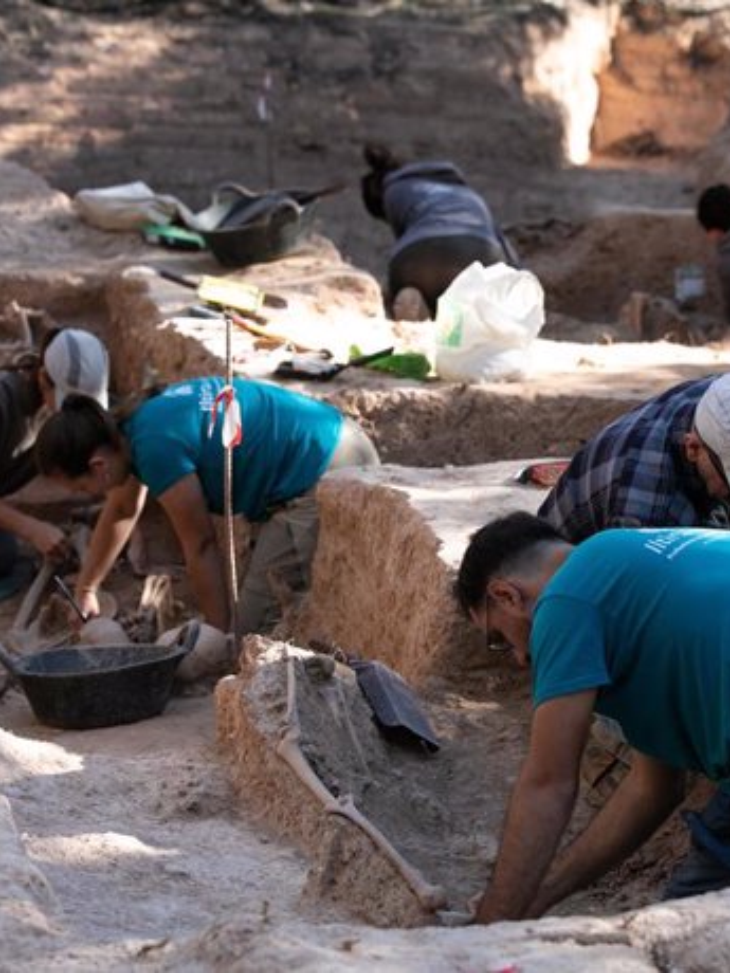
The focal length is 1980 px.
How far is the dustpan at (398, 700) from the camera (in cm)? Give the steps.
Opposite edges: (366, 659), (422, 752)
True size ≈ 29.1 cm
Size in the image = √((422 − 366)² + (752 − 659)²) = 109 px
Depth = focal length × true size / size in the image = 1980 × 29.1 / 109 = 528.6 cm
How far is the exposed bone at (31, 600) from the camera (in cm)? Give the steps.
Opposite edges: (53, 563), (15, 647)
True size ≈ 36.9 cm
Size in the image = √((53 − 15)² + (647 − 563)²) = 92 px
Depth = focal length × true size / size in the image = 1980 × 36.9 / 92 = 794.2 cm
